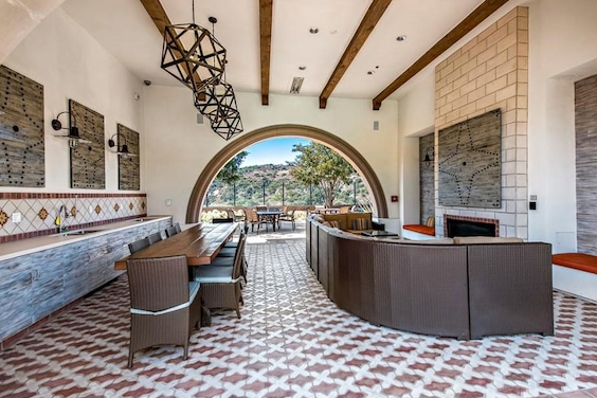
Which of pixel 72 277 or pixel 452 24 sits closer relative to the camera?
pixel 72 277

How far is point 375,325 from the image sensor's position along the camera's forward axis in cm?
301

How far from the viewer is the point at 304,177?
39.5 feet

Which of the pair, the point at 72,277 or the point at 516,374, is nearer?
the point at 516,374

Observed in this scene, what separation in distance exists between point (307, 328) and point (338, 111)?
20.7 ft

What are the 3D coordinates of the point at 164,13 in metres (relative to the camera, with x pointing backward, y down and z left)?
(-4.13, -2.61, 1.87)

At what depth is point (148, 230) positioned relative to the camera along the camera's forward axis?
5.64 meters

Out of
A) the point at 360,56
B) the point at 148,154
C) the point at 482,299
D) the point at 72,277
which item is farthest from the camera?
the point at 148,154

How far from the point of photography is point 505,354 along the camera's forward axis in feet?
7.91

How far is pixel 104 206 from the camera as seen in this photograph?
5314 mm

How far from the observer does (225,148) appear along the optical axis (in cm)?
755

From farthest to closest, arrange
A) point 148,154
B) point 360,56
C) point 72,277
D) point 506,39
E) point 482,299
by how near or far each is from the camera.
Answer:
point 148,154
point 360,56
point 506,39
point 72,277
point 482,299

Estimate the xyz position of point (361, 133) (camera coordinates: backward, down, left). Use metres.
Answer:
(-8.10, -1.83, -1.79)

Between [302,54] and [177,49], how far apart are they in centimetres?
364

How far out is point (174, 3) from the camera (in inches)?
159

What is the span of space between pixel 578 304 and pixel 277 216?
27.5 feet

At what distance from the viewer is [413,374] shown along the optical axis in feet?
7.18

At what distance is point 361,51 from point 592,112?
3.59 m

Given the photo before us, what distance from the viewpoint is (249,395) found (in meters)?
2.03

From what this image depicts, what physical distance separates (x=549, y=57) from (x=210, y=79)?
4.52 metres

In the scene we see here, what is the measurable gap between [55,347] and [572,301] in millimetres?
5667

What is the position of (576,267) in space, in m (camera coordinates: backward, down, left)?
(-3.47, 0.84, -3.44)

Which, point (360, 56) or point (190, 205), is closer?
point (360, 56)
